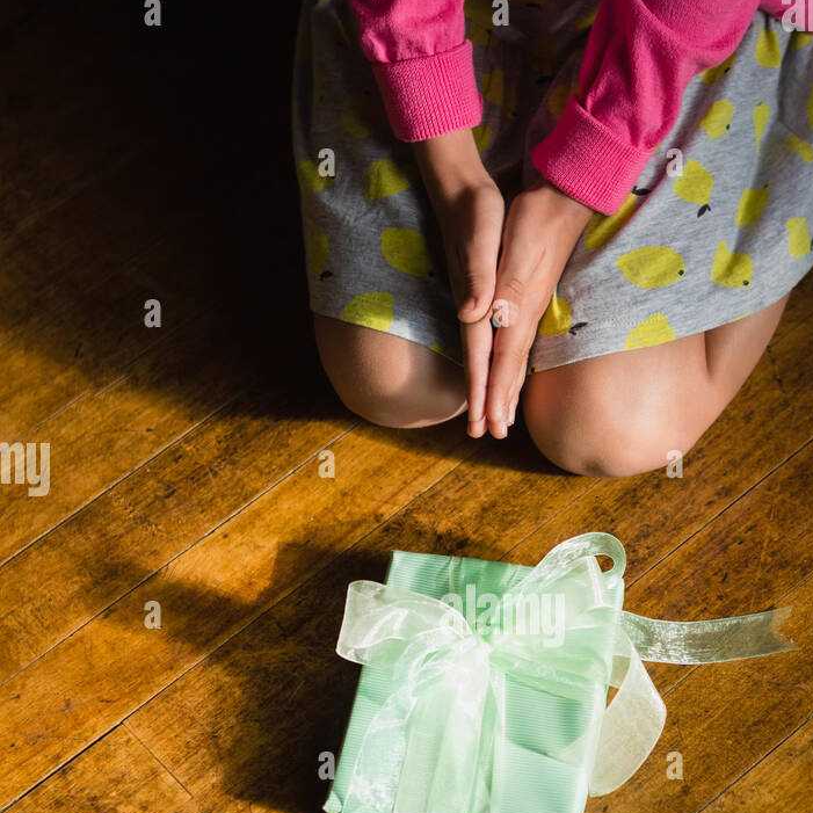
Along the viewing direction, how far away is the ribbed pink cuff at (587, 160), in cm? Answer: 118.7 centimeters
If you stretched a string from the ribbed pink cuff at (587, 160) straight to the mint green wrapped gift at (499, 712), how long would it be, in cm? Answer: 33.2 centimeters
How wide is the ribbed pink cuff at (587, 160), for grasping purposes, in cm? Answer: 5.7 centimeters
